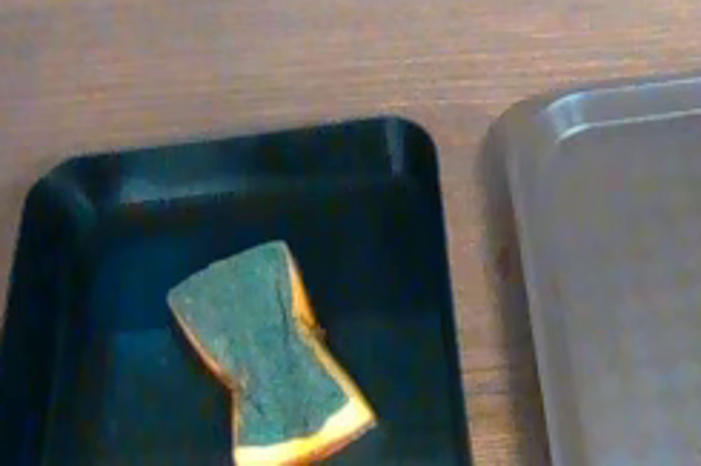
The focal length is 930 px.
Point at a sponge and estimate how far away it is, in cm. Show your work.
Location: (241, 301)
Endpoints: (214, 263), (314, 463)
Apparent span = √((314 - 214)² + (463 - 263)²) = 224 px
Actual span ≈ 9.6 cm
Distance from the camera = focal length × actual span / apparent span = 930 × 9.6 / 224 = 39.9 cm
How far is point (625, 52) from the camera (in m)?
0.493
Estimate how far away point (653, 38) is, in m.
0.498
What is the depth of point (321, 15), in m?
0.522
